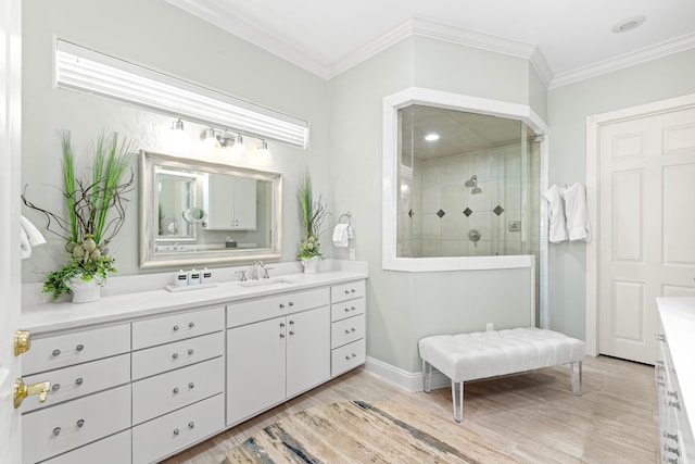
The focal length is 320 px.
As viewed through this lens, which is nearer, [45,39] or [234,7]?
[45,39]

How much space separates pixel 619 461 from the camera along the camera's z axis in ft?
6.01

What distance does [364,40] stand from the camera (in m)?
2.93

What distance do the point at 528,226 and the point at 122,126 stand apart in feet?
11.8

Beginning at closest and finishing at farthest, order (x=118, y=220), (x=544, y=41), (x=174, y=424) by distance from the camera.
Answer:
(x=174, y=424) < (x=118, y=220) < (x=544, y=41)

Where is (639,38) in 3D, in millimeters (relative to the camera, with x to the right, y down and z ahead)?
(2600, -1723, 2891)

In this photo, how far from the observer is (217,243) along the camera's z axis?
2580 mm

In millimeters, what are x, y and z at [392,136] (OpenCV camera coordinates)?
(396, -839, 2846)

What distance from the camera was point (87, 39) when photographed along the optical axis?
1.97 m

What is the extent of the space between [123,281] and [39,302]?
1.29 ft

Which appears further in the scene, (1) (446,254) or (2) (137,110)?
(1) (446,254)

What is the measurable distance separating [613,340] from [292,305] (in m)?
3.28

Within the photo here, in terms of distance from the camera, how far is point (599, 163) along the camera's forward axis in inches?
132

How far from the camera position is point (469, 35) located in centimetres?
278

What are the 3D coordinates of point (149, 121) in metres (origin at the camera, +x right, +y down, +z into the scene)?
(-1.35, -0.75, 2.21)

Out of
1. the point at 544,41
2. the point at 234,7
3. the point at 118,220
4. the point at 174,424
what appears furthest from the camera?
the point at 544,41

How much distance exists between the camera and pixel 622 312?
3240mm

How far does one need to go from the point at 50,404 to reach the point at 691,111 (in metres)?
4.94

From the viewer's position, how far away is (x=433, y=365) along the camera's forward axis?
2.42 metres

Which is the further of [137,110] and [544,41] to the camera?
[544,41]

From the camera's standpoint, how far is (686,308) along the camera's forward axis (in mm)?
1804

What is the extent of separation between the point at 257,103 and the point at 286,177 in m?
0.68

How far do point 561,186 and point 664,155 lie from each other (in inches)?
32.5
